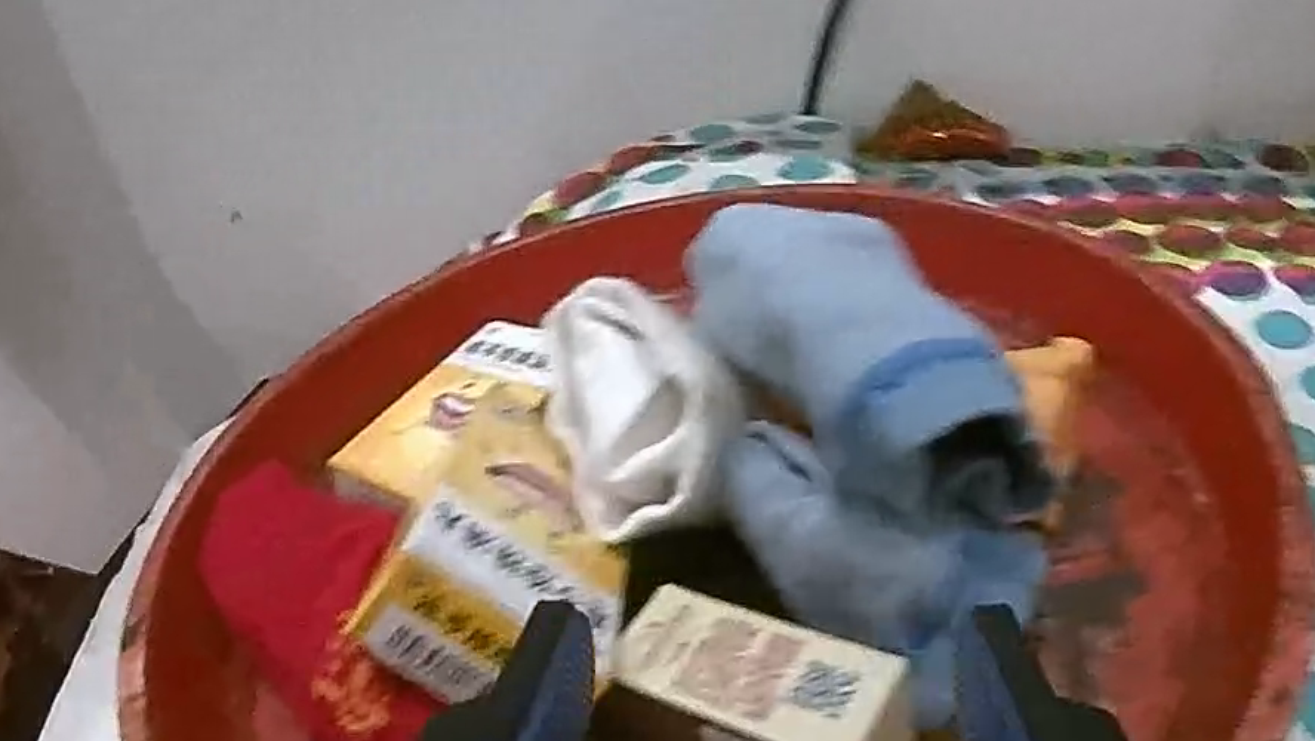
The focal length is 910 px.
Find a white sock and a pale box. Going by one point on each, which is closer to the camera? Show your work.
White sock: at (624, 408), depth ≈ 21.7 cm
Pale box: at (757, 689), depth ≈ 18.1 cm
Compare the depths: 18.1 < 21.7
Closer to the camera: pale box
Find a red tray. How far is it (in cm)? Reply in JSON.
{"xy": [1260, 423], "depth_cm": 21.2}
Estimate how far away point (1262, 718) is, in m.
0.144
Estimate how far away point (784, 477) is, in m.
0.208
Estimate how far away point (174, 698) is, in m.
0.193
